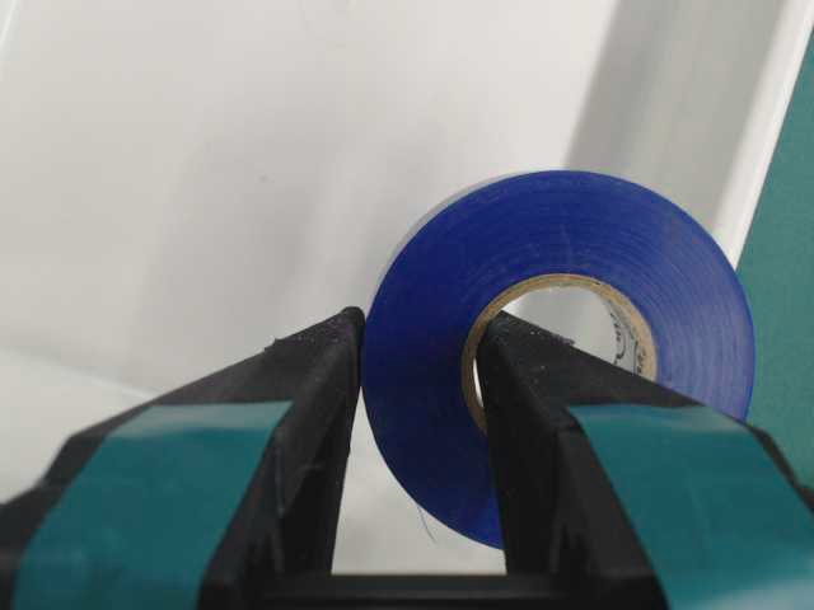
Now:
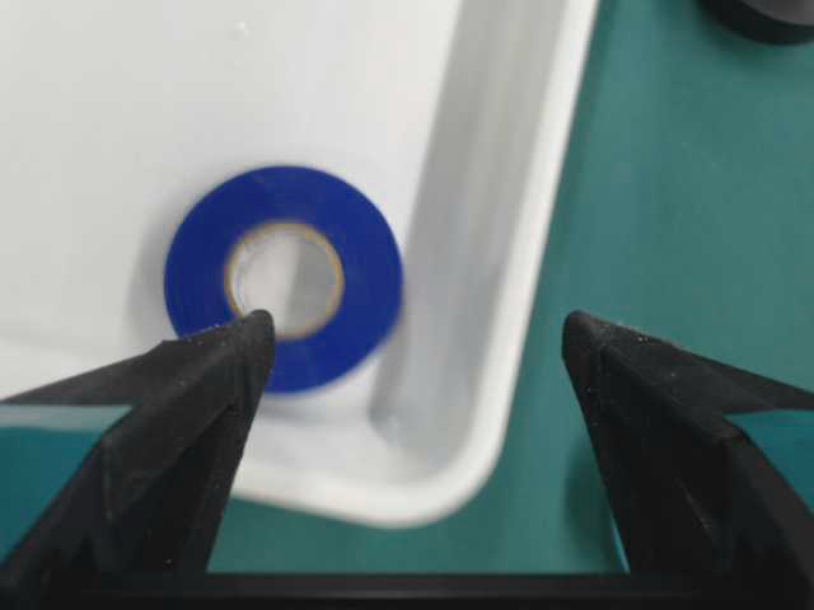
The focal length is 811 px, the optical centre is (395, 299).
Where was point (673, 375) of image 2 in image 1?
on the gripper
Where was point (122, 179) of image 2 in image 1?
[193, 177]
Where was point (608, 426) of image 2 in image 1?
on the gripper
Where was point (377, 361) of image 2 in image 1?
hidden
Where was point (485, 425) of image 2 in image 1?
hidden
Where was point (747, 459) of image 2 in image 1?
on the gripper
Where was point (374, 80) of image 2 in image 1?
[513, 77]
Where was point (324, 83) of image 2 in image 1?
[451, 75]
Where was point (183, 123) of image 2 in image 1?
[272, 113]
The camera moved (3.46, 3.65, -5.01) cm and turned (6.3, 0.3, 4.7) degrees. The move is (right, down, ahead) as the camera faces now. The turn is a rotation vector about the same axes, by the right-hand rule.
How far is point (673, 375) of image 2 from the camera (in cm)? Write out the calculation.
Match in image 1: it moves with the camera, so can't triangulate
Depth by eye ≈ 11.8 cm
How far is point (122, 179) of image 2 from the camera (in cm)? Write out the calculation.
Match in image 1: (193, 177)
Lens distortion: small
With the camera's turn undone = (193, 177) rotated by (-6.3, -0.3, -4.7) degrees = (185, 284)
Parallax in y = 284 - 179 = 105 px
Pixels from centre = 284 - 299 = -15 px
Depth = (focal length × move down - pixels from centre × move ahead) / parallax = (811 × 3.65 - (-15) × (-5.01)) / 105 = (2960.15 - 75.15) / 105 = 2885 / 105 = 27.5 cm
